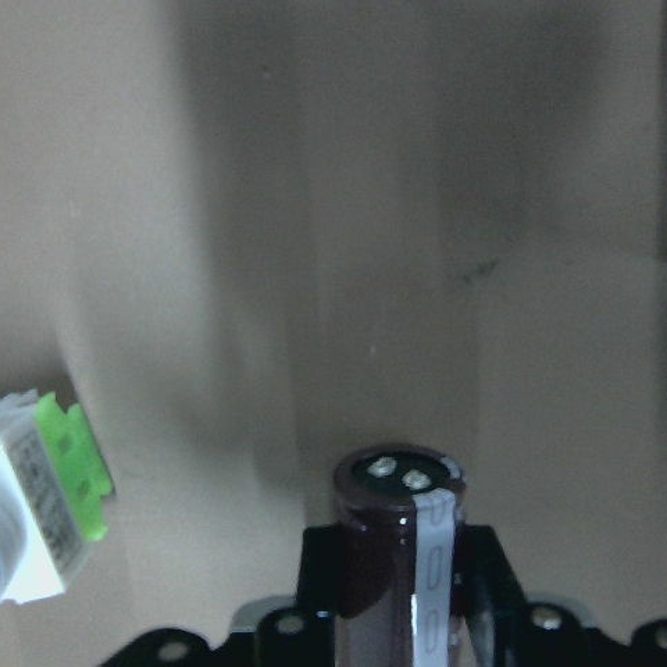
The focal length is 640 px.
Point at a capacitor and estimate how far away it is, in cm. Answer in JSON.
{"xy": [400, 492], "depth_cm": 13.8}
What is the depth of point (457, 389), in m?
0.16
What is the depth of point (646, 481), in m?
0.16
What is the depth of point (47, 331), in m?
0.15
